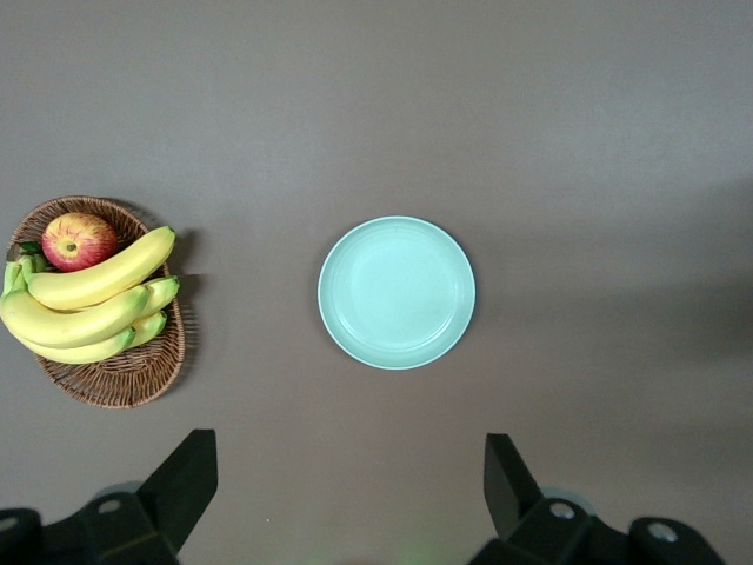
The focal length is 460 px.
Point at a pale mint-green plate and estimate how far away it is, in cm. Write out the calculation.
Position in the image: (395, 279)
Edges: (318, 293), (474, 293)
Span in pixels = 474 - 318 = 156 px
Physical span ≈ 19.9 cm
Distance = focal length * physical span / span in pixels = 460 * 19.9 / 156 = 58.7 cm
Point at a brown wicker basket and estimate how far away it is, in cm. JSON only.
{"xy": [130, 379], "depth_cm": 61.4}
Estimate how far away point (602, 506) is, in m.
0.666
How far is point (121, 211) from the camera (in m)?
0.552
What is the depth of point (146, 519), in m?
0.104
